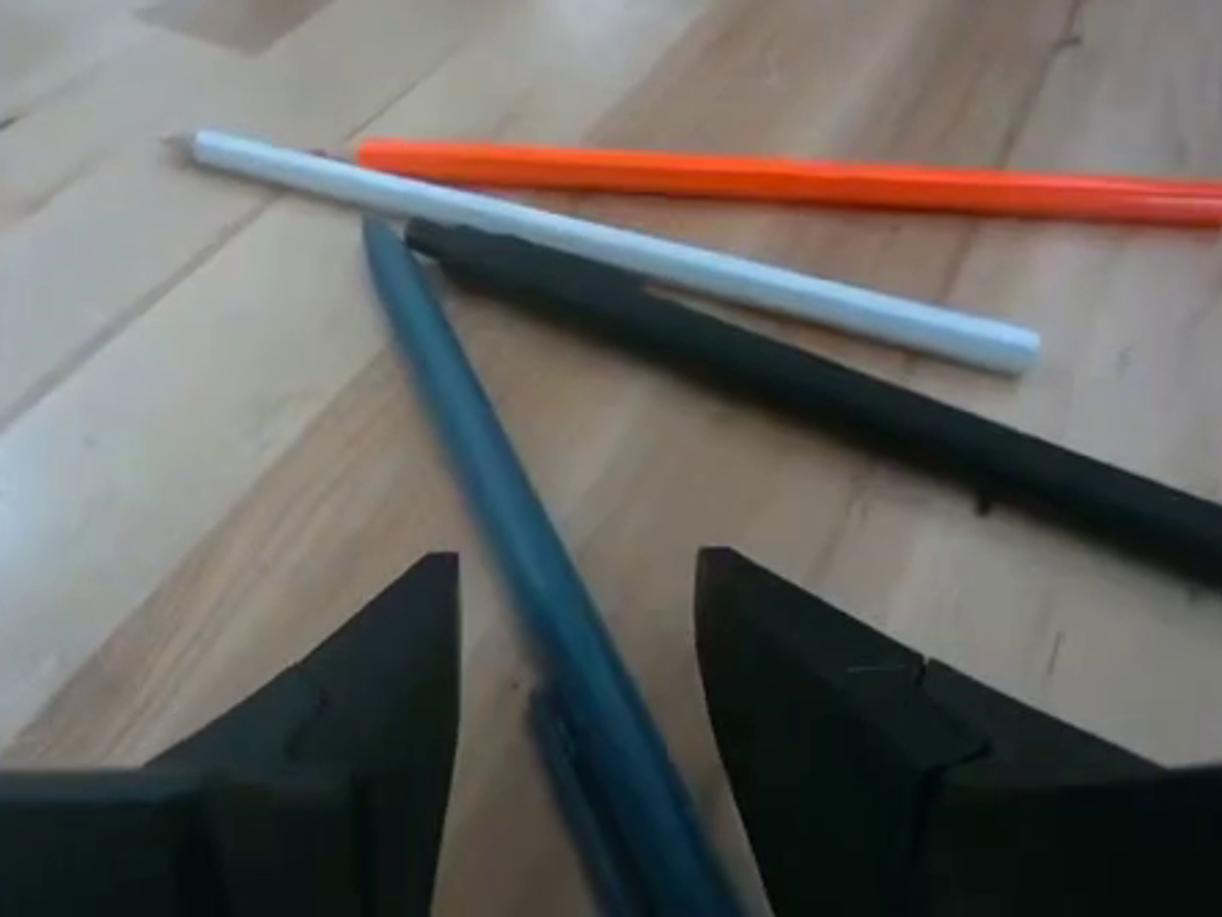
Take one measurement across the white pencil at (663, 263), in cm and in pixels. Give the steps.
Real size ~ 16.4 cm
Edges: (190, 146), (1037, 356)
Apparent size = sqrt((1037 - 190)**2 + (356 - 146)**2) = 873 px
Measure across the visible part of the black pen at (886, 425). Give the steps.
Real size ~ 1.0 cm
Edges: (876, 452), (901, 388)
Apparent size = sqrt((901 - 876)**2 + (452 - 388)**2) = 69 px
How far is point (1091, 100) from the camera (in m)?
0.19
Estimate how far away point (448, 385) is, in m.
0.14
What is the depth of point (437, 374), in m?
0.14
